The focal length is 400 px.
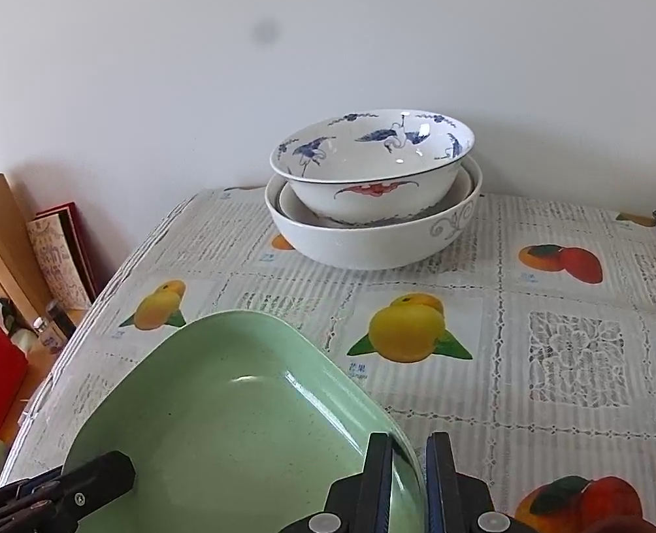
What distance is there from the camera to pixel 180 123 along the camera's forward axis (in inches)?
20.30

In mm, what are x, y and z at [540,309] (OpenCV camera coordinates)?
(166, 30, 286)

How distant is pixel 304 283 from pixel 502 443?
0.216 meters

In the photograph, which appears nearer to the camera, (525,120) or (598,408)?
(598,408)

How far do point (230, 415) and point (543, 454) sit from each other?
7.27 inches

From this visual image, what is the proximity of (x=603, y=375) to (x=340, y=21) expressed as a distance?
0.426 meters

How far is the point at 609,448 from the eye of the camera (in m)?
0.187

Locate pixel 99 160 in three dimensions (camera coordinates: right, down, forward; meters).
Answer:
(-0.389, -0.193, 0.587)

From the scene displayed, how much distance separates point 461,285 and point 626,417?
0.168 metres

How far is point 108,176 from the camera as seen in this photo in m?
0.603

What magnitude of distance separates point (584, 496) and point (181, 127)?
0.596m

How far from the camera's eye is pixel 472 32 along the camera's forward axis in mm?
353

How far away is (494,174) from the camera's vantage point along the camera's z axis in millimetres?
436

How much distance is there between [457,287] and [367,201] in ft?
0.339

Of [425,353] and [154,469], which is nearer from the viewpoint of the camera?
[154,469]

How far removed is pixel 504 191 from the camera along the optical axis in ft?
1.449

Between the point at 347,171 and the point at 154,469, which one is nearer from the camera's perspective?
the point at 154,469

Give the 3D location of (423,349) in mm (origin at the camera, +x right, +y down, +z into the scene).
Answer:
(68, 59, 277)

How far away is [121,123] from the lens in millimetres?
536

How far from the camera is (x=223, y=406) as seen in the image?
148 millimetres

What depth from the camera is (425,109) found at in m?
0.421

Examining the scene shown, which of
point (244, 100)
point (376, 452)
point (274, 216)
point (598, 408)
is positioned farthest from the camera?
point (244, 100)

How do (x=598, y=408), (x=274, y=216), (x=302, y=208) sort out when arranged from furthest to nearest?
(x=302, y=208), (x=274, y=216), (x=598, y=408)
